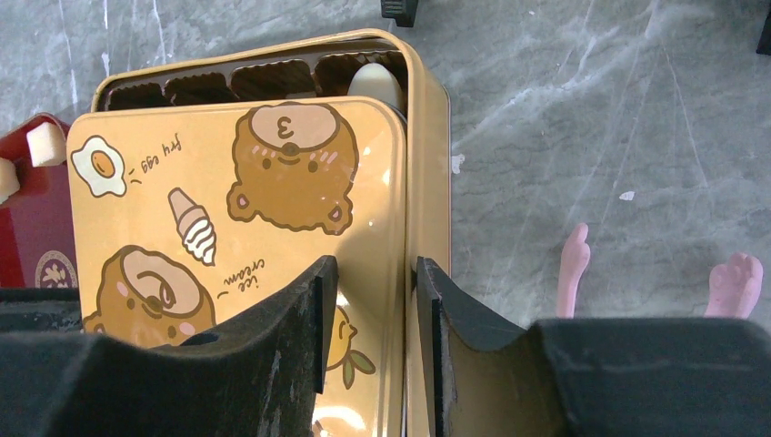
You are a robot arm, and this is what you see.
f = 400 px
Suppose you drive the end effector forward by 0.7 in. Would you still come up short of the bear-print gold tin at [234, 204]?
Yep.
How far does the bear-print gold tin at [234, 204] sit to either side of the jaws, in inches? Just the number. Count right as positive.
-2.5
